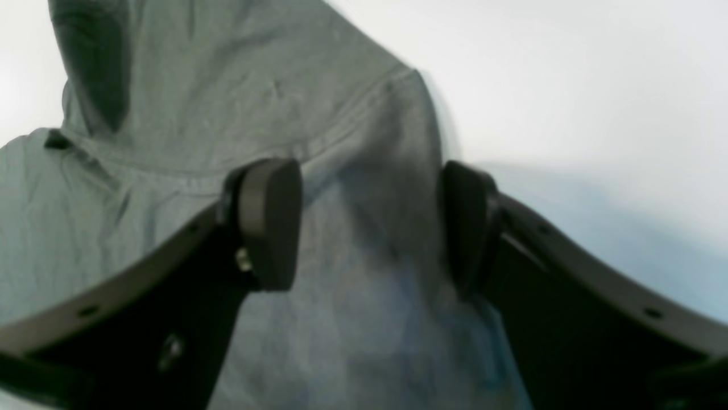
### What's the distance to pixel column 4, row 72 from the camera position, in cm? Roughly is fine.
Depth: 18 centimetres.

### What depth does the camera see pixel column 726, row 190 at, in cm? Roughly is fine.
Its depth is about 10 centimetres.

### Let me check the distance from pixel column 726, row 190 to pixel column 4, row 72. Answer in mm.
About 340 millimetres apart.

